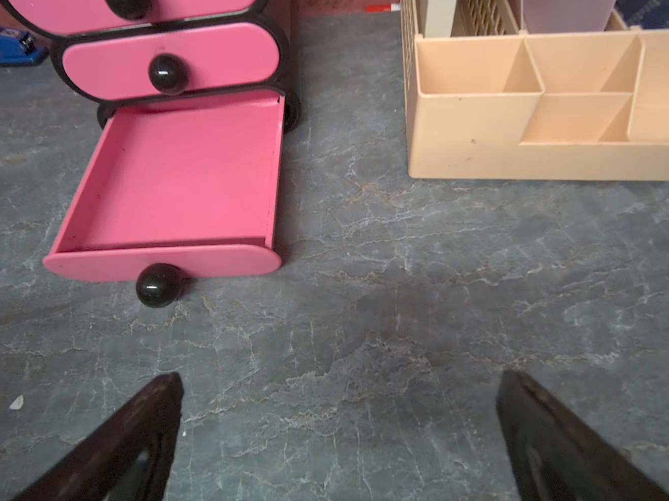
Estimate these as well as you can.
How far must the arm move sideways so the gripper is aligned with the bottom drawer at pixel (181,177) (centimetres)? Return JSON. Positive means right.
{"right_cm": -15.0}
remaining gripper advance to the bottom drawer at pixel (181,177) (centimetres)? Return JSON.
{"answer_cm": 23.9}
